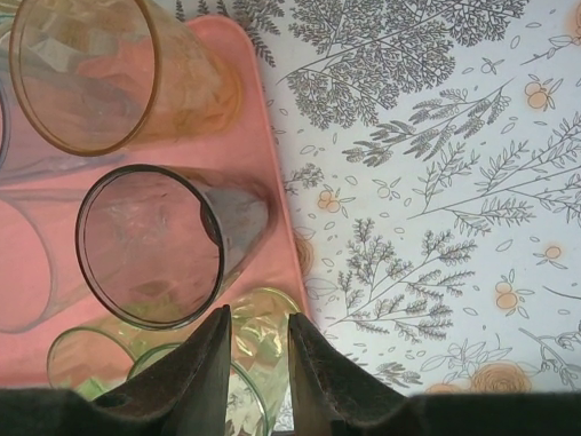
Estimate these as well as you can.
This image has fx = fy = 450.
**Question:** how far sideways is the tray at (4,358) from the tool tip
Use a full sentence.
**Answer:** The lateral move that lines the hand up with the tray at (4,358) is 27.2 centimetres left.

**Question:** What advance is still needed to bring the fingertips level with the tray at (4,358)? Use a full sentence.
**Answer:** Along the tool axis, the tray at (4,358) sits beyond the tool tip by 14.2 centimetres.

